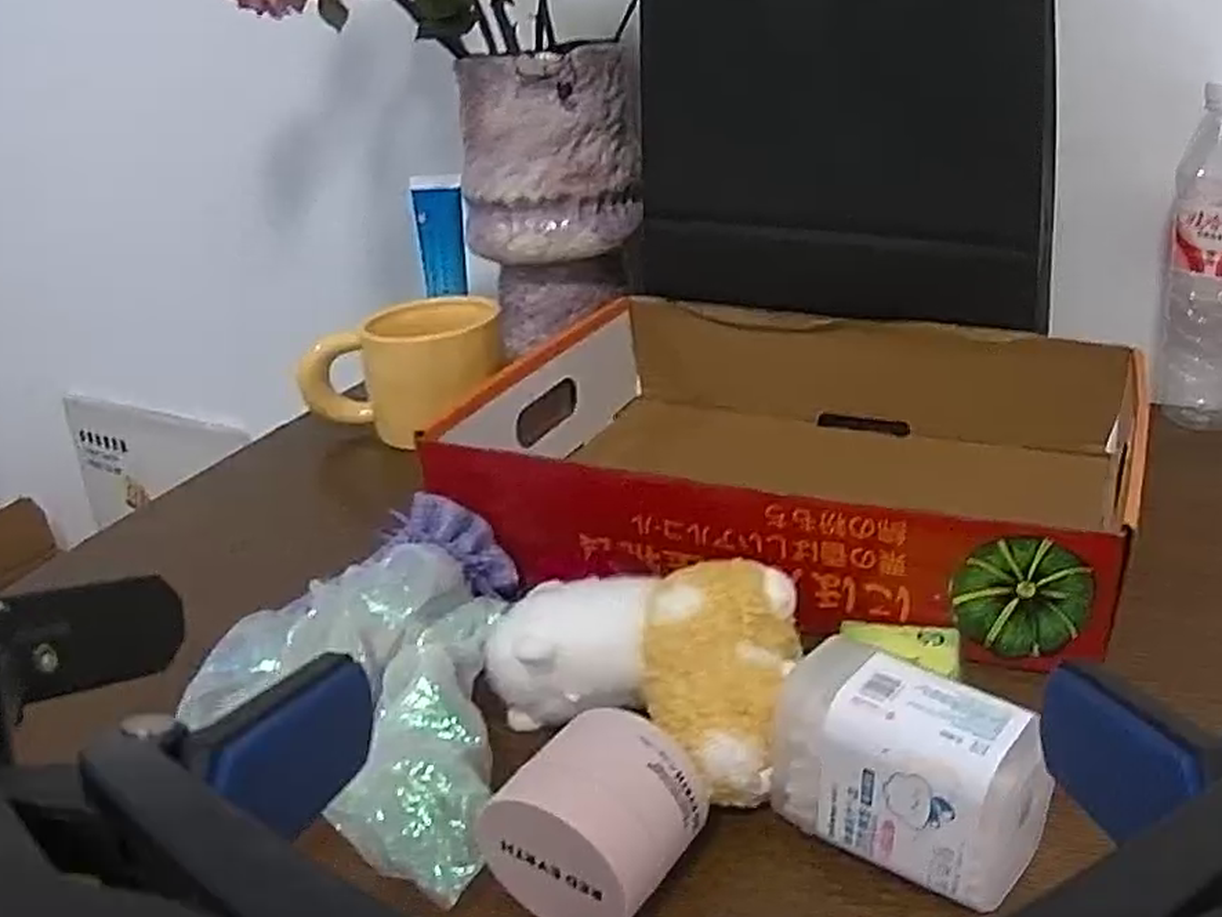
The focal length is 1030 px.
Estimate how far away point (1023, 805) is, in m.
0.272
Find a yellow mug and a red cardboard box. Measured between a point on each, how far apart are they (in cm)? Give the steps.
Yellow mug: at (430, 351), depth ≈ 61.5 cm
Red cardboard box: at (920, 470), depth ≈ 57.9 cm
Gap in the image plane ≈ 30.1 cm
Depth gap = 61.5 − 57.9 = 3.6 cm
Distance = √(gap in the image plane² + depth gap²) = √(30.1² + 3.6²) = 30.3 cm
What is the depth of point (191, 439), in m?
1.127
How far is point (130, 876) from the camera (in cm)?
7.3
